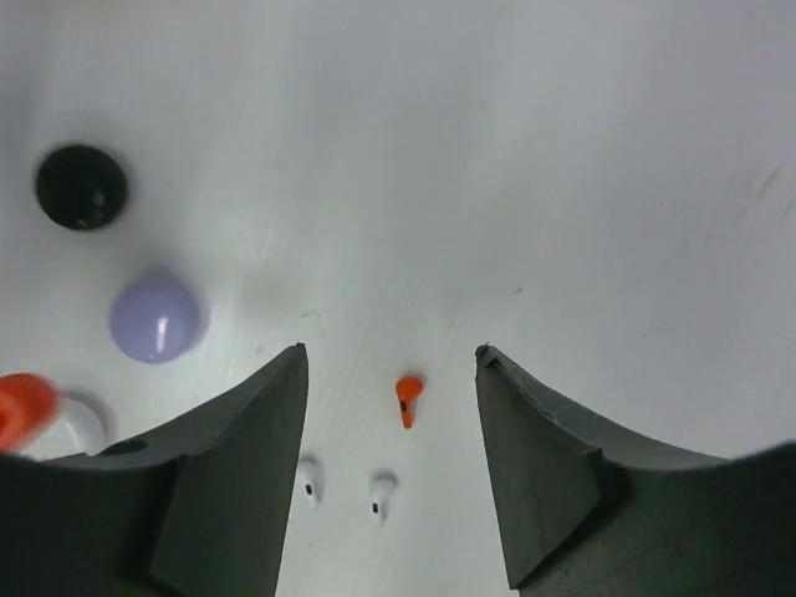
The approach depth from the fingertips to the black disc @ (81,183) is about 137 mm.
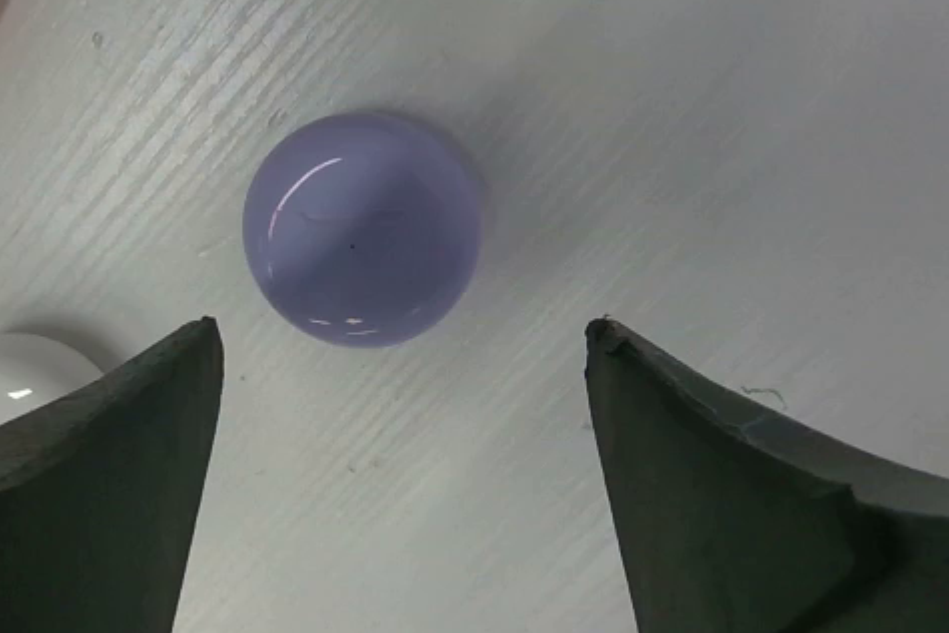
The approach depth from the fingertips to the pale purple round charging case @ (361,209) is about 20 mm.
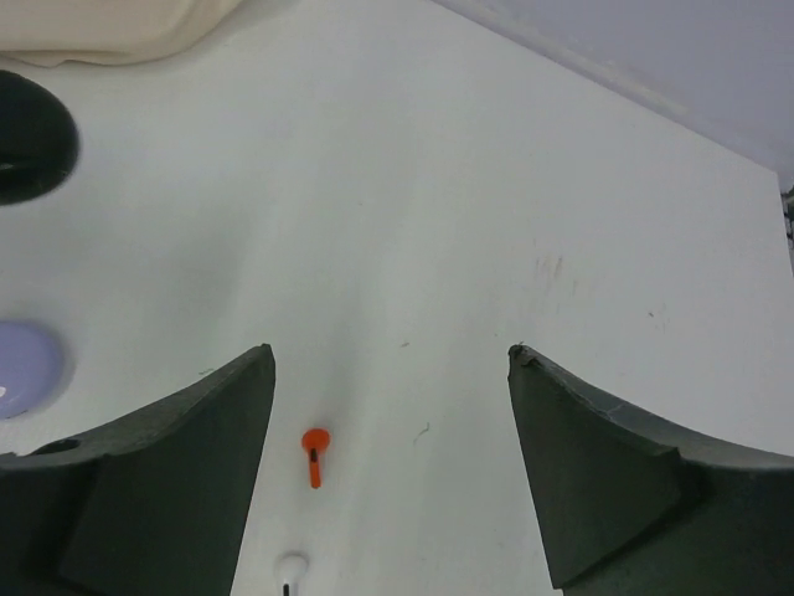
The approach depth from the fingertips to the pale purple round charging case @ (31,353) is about 48 mm.
